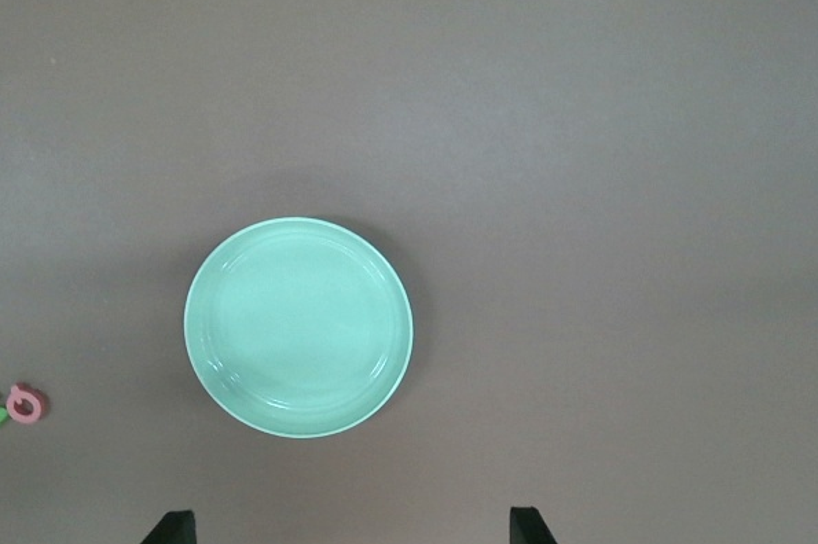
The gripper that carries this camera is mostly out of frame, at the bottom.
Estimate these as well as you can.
Query: Still short of the mint green plate at [297, 319] after the jaws advance 20 centimetres straight ahead?
Result: Yes
Query: The mint green plate at [297, 319] — left of the gripper or not?
Result: Yes
